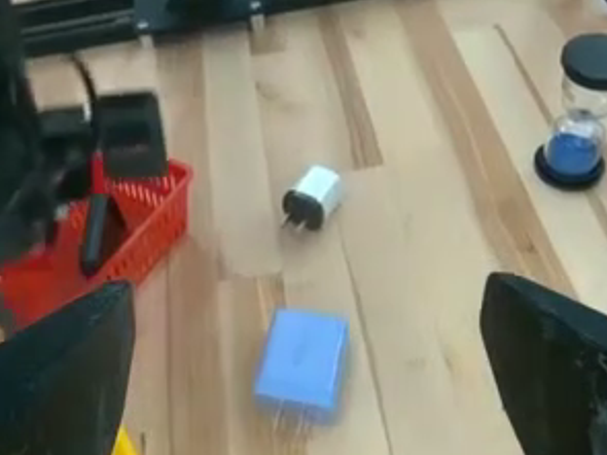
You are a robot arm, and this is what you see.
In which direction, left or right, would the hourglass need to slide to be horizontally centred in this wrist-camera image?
left
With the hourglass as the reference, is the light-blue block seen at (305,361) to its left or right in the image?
left
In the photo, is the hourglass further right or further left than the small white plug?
right
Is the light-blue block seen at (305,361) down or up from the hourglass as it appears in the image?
down
